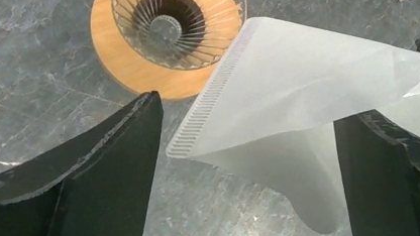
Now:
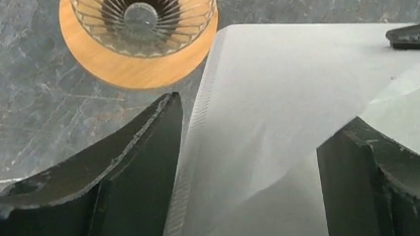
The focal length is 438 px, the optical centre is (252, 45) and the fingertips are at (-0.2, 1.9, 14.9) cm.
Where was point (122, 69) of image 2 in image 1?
[140, 74]
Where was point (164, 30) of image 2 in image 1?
[186, 46]
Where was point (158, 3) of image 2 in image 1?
[185, 20]
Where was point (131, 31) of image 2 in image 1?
[154, 40]
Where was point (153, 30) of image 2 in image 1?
[175, 44]
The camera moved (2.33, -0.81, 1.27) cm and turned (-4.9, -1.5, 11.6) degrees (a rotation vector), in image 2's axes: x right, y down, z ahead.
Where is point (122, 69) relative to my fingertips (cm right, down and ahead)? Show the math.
Same point in image 1: (140, 74)
Lens distortion: small
Corrected for the turn = (140, 74) rotated by (4.9, 1.5, -11.6) degrees = (157, 57)
Parallax in x = 157 - 122 = 35 px
Pixels from centre = 157 - 252 = -95 px
Depth = (focal length * move right - pixels from centre * move ahead) / parallax = (438 * 2.33 - (-95) * 1.27) / 35 = (1020.54 - (-120.65)) / 35 = 1141.19 / 35 = 32.6 cm
Right of the camera = (x - centre x) * depth / focal length = (122 - 252) * 32.6 / 438 = -9.7 cm
Down from the camera = (y - centre y) * depth / focal length = (69 - 45) * 32.6 / 438 = 1.8 cm
From the fingertips = (right, down, depth) - fingertips = (-9.7, 1.8, 32.6) - (-0.2, 1.9, 14.9) = (-9.5, -0.1, 17.7) cm
Would the fingertips close on that exact spot? no
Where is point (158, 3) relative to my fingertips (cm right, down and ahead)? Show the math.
Same point in image 1: (185, 20)
Lens distortion: small
Corrected for the turn = (185, 20) rotated by (4.9, 1.5, -11.6) degrees = (189, -4)
Parallax in x = 189 - 158 = 31 px
Pixels from centre = 189 - 252 = -63 px
Depth = (focal length * move right - pixels from centre * move ahead) / parallax = (438 * 2.33 - (-63) * 1.27) / 31 = (1020.54 - (-80.01)) / 31 = 1100.55 / 31 = 35.5 cm
Right of the camera = (x - centre x) * depth / focal length = (158 - 252) * 35.5 / 438 = -7.6 cm
Down from the camera = (y - centre y) * depth / focal length = (3 - 45) * 35.5 / 438 = -3.4 cm
From the fingertips = (right, down, depth) - fingertips = (-7.6, -3.4, 35.5) - (-0.2, 1.9, 14.9) = (-7.4, -5.3, 20.6) cm
Would the fingertips close on that exact spot? no
